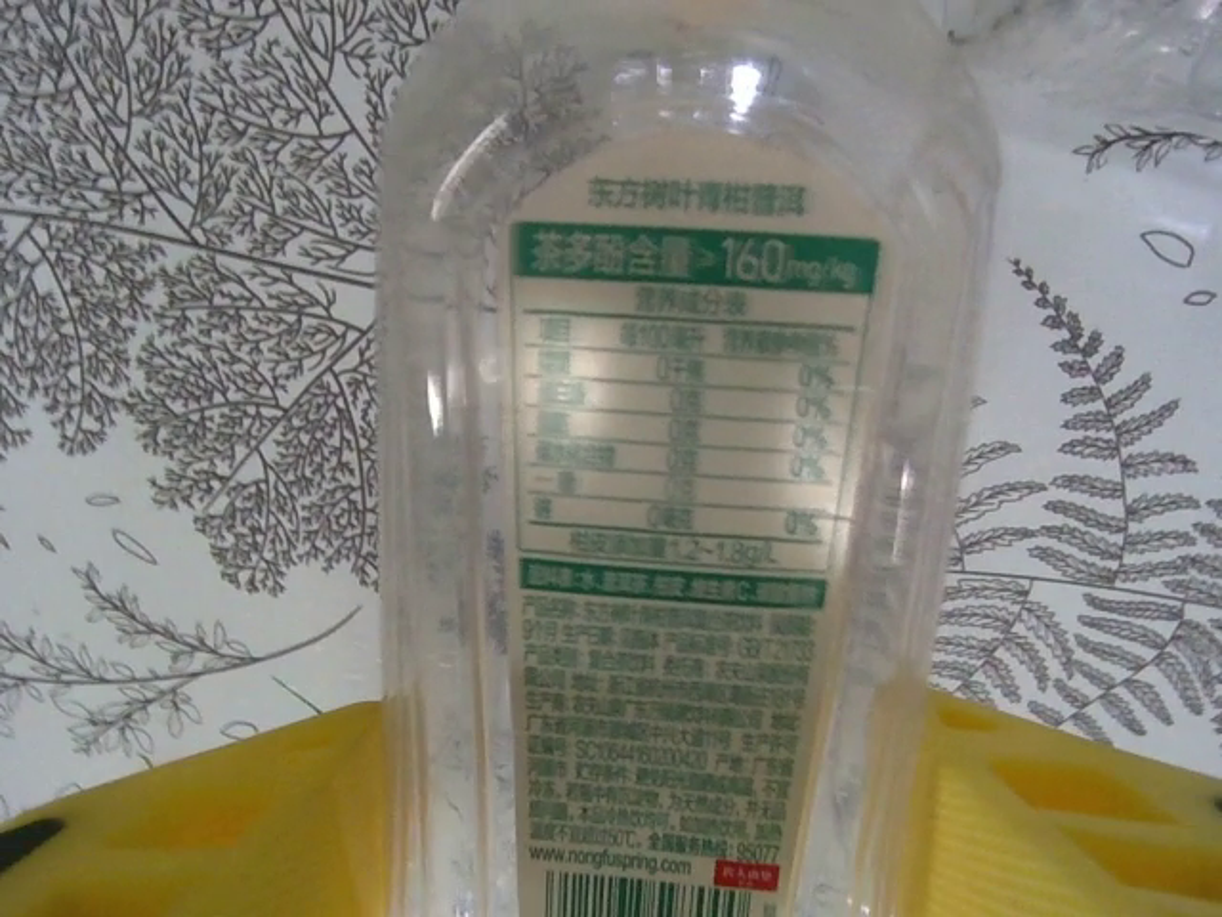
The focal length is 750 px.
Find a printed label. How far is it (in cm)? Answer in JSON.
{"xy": [690, 310], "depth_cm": 6.0}
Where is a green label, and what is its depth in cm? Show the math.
Position in the image: (548, 249)
Edges: (513, 247), (877, 266)
Size in the image = sqrt((877 - 513)**2 + (266 - 247)**2) = 364 px
True size ~ 2.9 cm
Depth = focal length * true size / size in the image = 750 * 2.9 / 364 = 6.0 cm
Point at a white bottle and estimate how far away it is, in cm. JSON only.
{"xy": [684, 228], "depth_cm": 5.9}
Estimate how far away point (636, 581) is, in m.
0.067
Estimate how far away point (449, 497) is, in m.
0.120
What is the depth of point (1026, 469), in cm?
11.9
